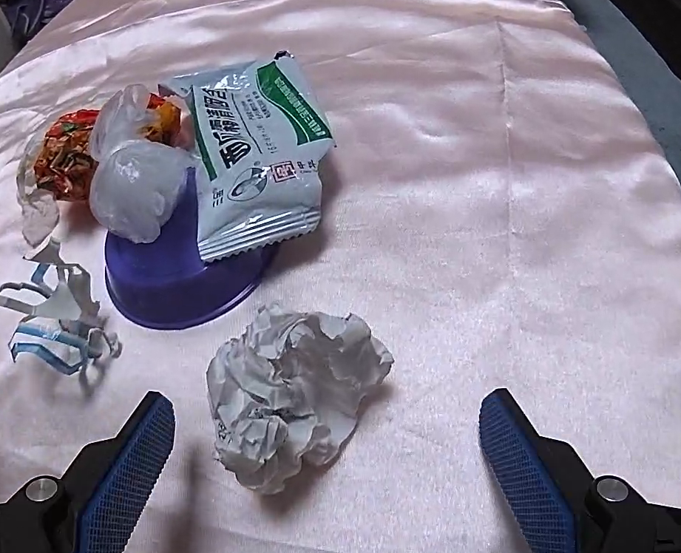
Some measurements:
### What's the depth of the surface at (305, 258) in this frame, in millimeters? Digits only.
163

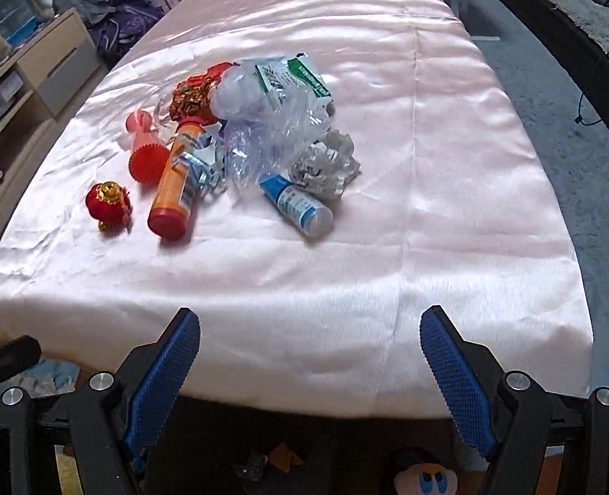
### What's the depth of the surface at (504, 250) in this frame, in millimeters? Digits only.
168

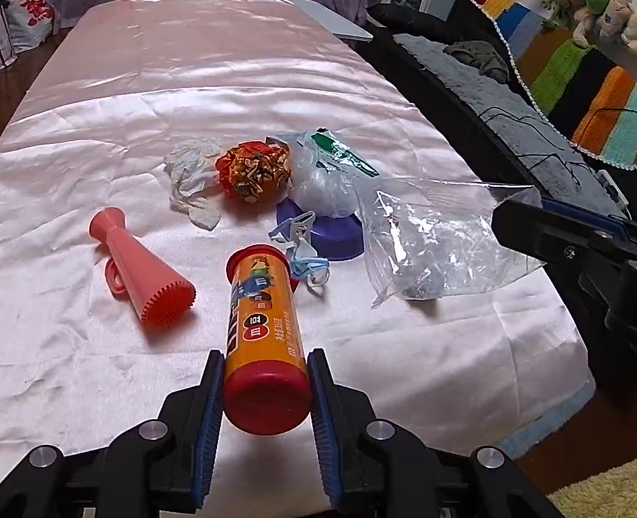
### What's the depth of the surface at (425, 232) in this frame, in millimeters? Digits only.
157

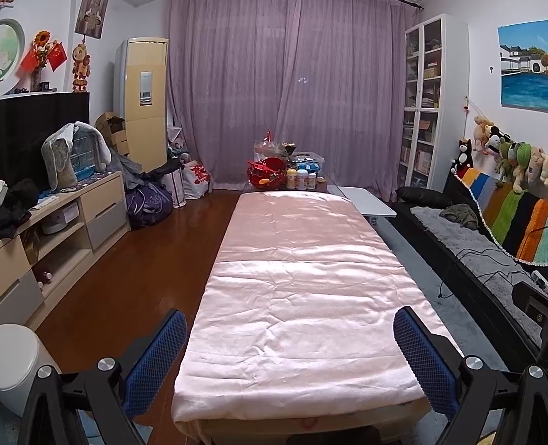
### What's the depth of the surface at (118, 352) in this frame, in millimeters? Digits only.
786

